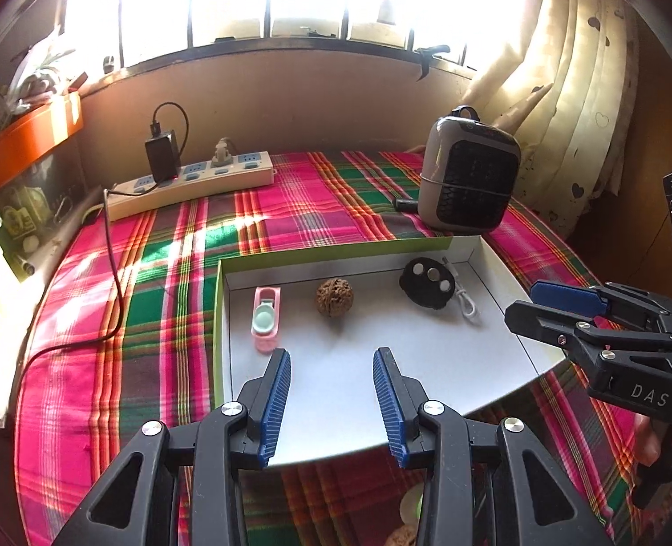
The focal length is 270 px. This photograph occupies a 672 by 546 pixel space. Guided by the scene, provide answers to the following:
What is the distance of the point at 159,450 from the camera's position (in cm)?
5.1

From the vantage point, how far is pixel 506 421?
6.3 centimetres

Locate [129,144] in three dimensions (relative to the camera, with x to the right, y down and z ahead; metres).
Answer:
(-0.388, -0.251, 0.368)

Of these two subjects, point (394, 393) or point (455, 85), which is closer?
point (394, 393)

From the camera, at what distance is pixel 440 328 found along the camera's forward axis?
0.207 meters

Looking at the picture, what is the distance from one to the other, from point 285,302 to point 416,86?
0.514 m

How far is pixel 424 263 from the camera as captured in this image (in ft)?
0.738

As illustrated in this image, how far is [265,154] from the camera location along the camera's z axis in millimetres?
378

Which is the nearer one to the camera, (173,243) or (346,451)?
(346,451)

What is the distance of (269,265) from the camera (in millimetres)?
209

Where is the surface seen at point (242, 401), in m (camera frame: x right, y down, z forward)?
(-0.031, 0.042, 0.080)

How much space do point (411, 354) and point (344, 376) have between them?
5.3 cm

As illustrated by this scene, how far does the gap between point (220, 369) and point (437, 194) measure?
0.846 feet

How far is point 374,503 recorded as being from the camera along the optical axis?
0.375ft

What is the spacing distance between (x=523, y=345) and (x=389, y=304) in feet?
0.429

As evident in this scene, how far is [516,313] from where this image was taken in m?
0.126

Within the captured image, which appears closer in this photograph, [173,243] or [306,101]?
[173,243]
